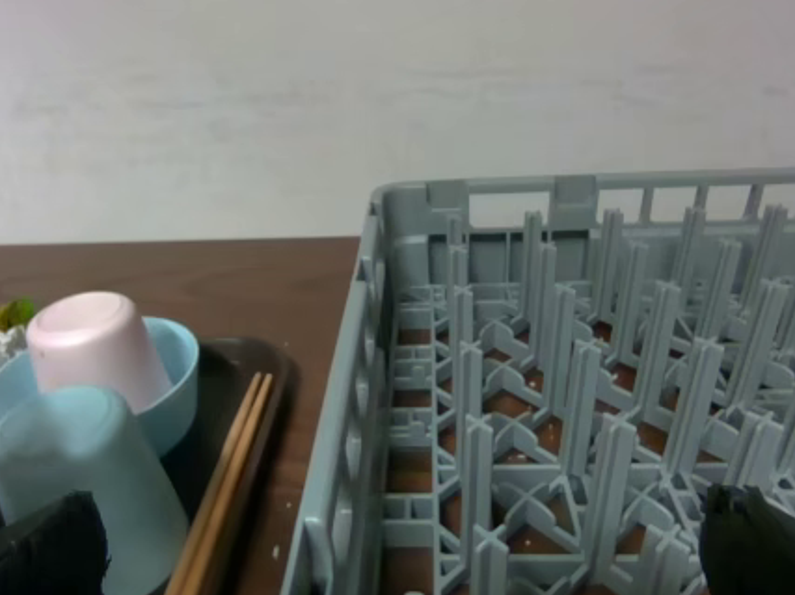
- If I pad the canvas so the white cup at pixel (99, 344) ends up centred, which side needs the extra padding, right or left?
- Left.
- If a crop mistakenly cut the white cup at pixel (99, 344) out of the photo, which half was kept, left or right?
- Right.
